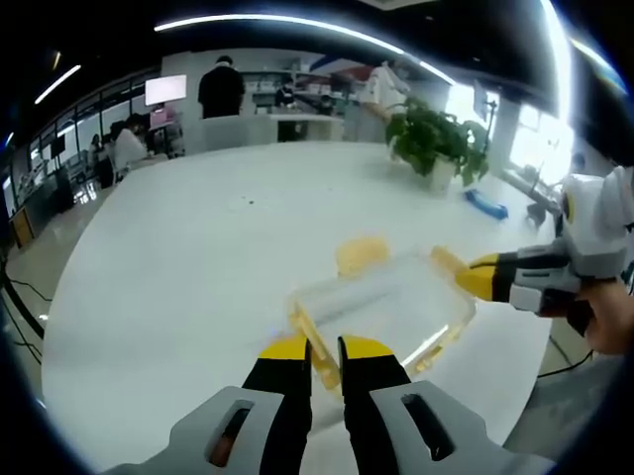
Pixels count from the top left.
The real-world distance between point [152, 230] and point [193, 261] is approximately 18.2 cm.
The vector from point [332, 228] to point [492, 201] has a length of 63.1 cm.
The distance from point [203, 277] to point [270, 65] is 487.2 cm.
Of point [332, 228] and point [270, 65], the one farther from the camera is point [270, 65].
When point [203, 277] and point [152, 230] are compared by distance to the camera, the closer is point [203, 277].
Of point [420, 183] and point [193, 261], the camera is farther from point [420, 183].
